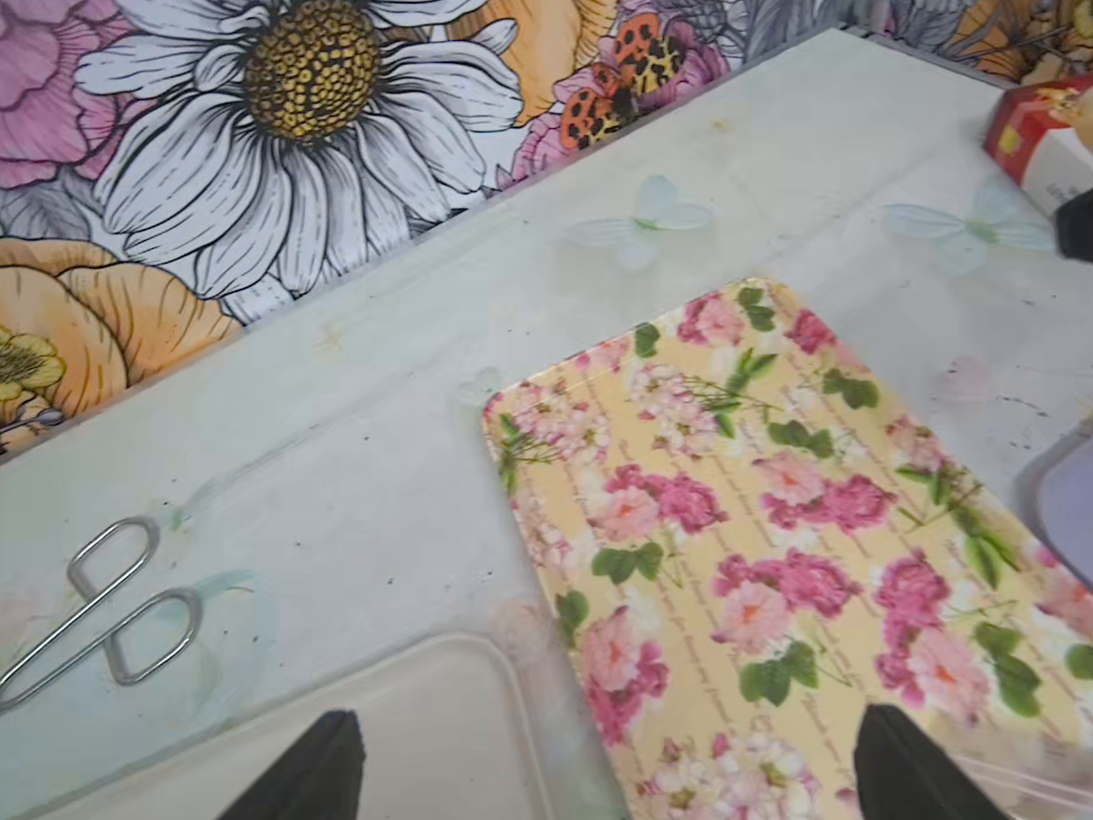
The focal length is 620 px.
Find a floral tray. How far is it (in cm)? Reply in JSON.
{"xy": [803, 534], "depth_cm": 31.4}
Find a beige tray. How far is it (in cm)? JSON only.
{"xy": [445, 783], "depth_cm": 26.8}
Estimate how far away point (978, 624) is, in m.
0.280
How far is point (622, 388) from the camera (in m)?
0.390
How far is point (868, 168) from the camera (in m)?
0.503
